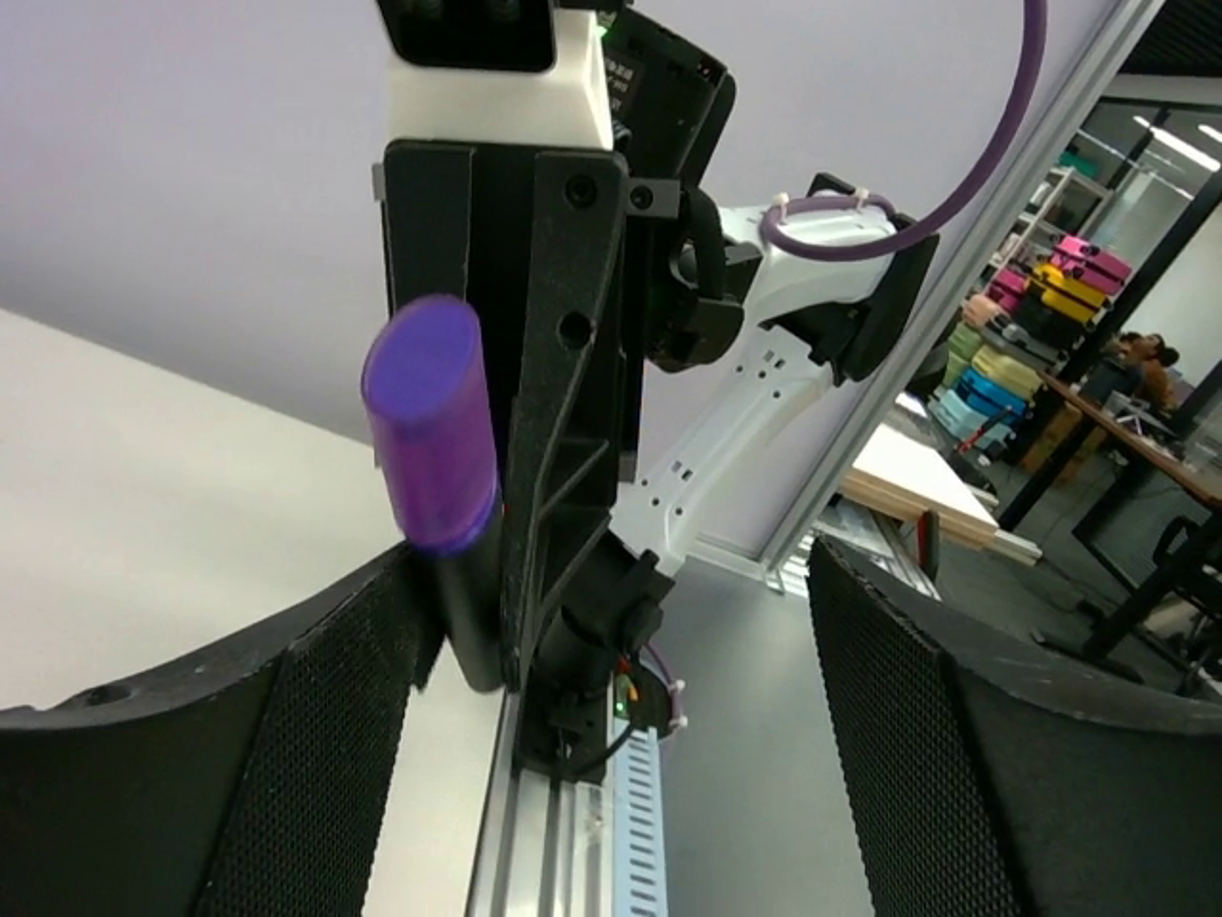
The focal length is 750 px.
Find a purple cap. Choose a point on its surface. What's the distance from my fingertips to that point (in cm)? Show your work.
Where the fingertips would meet: at (613, 556), depth: about 14.9 cm
Purple cap: at (422, 381), depth: about 10.9 cm
Ahead = object depth - fingertip depth = 10.9 - 14.9 = -4.0 cm
Right of the fingertips: about -2.7 cm
Down from the fingertips: about -3.0 cm
Distance = sqrt(ahead^2 + right^2 + down^2) = sqrt((-4.0)^2 + (-2.7)^2 + (-3.0)^2) = 5.7 cm
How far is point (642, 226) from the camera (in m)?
0.20
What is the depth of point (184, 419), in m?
0.69
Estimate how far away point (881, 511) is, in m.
1.16
